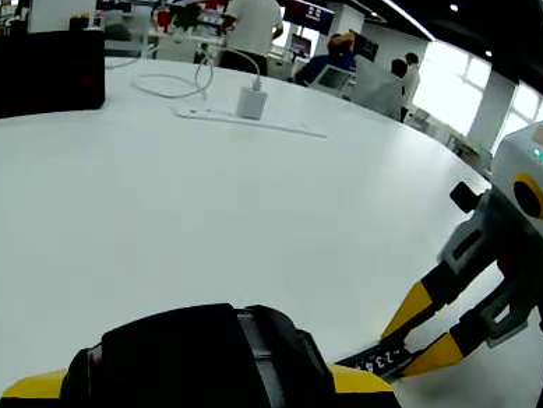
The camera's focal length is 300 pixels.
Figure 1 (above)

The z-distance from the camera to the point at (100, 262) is 6in.
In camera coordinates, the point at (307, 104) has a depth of 31in.
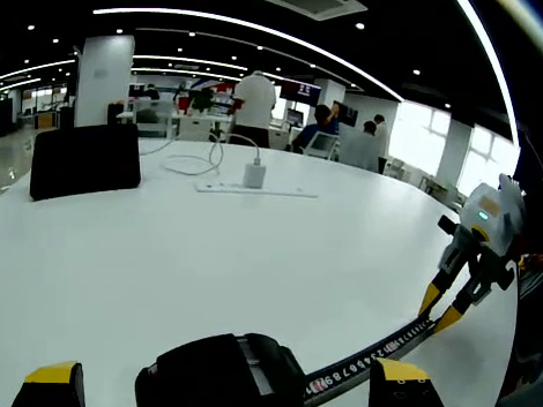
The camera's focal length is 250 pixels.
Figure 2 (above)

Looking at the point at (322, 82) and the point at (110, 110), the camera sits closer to the point at (110, 110).
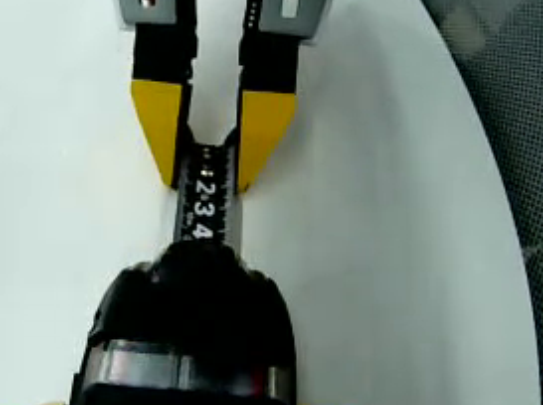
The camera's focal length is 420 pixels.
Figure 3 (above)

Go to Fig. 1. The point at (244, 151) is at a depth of 15in.
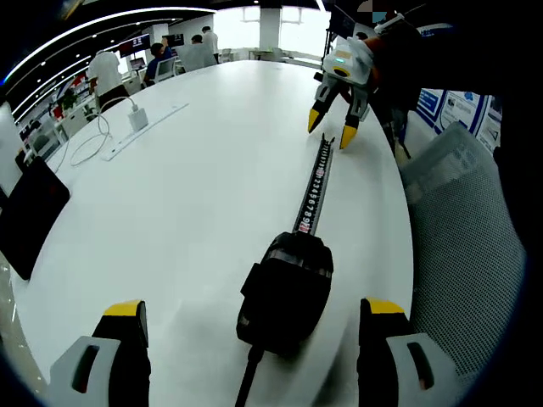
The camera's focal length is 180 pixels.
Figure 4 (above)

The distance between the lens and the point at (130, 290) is 6in.
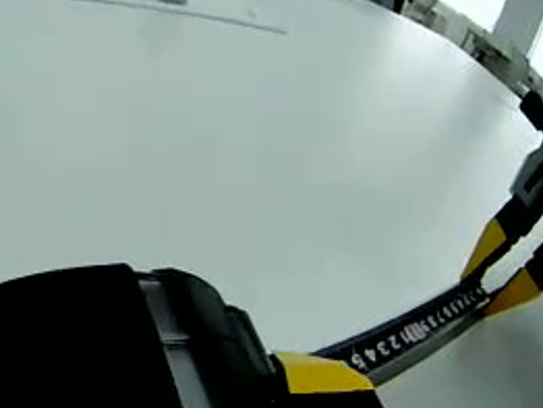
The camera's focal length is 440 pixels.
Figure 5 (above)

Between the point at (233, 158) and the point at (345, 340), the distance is 5in.
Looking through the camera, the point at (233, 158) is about 11in away.
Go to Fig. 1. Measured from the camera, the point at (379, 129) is 35in away.
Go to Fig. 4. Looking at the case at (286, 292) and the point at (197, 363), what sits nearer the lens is the case at (286, 292).
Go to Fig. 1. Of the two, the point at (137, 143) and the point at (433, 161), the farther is the point at (433, 161).
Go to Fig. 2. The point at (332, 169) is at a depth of 41in.
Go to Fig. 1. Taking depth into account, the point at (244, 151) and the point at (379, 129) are 26in apart.
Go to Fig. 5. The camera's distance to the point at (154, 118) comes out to 11in.
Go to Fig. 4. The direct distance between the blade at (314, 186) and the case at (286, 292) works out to 7in.
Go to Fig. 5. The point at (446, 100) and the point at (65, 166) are 26in apart.
